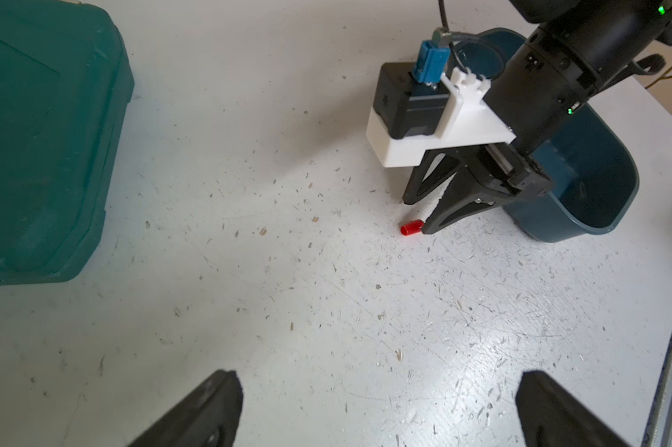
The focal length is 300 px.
If the gripper moves 300 mm in the direction it points, is it still short of the teal storage box near <45, 73>, or not? (Y/N)
Answer: N
How far laterally do the gripper fingers have to travel to be aligned with the teal storage box near <45, 73>?
Answer: The lateral move that lines the hand up with the teal storage box near <45, 73> is 215 mm to the left.
How much should the hand move up or down, in its own frame, to line up with the teal storage box near <45, 73>?
Answer: Looking through the wrist camera, the vertical separation between the gripper's forward line and the teal storage box near <45, 73> is 79 mm up.
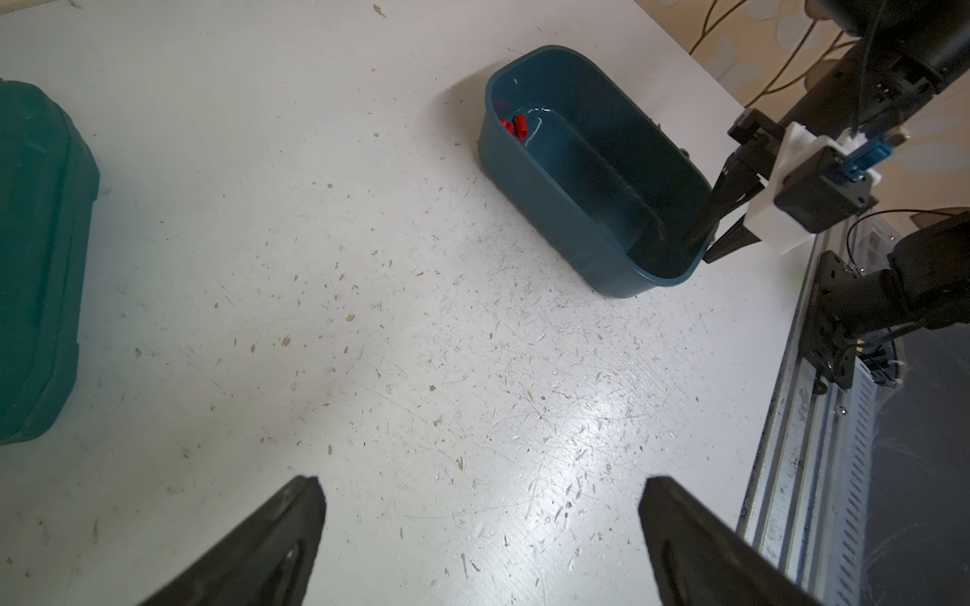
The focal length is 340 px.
If the gripper moves 900 mm in the direction it points, is it still short of the teal storage box near <597, 178>, or not? (Y/N)
Answer: N
How far laterally do the gripper fingers have to travel to be aligned with the teal storage box near <597, 178>?
Answer: The lateral move that lines the hand up with the teal storage box near <597, 178> is 133 mm to the right.
How much should the hand move up or down, in its own frame, to line up with the teal storage box near <597, 178>?
Answer: Looking through the wrist camera, the vertical separation between the gripper's forward line and the teal storage box near <597, 178> is 28 mm up.
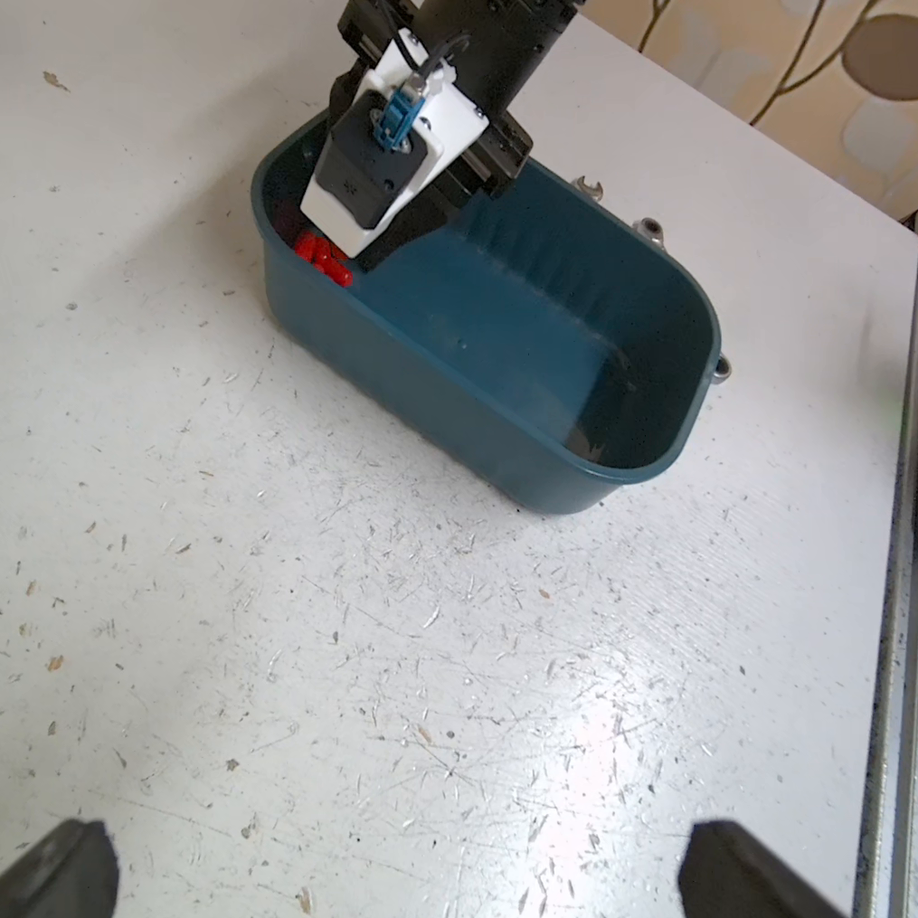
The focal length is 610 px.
If the gripper moves 600 mm in the direction it points, is it still short of the teal storage box near <526, 331>, or not? (Y/N)
Answer: N
How far laterally do the gripper fingers have to travel to be aligned with the teal storage box near <526, 331>?
Answer: The lateral move that lines the hand up with the teal storage box near <526, 331> is 80 mm to the right.
How much should the hand move up or down, in its own frame, to line up with the teal storage box near <526, 331>?
Answer: Looking through the wrist camera, the vertical separation between the gripper's forward line and the teal storage box near <526, 331> is 6 mm up.
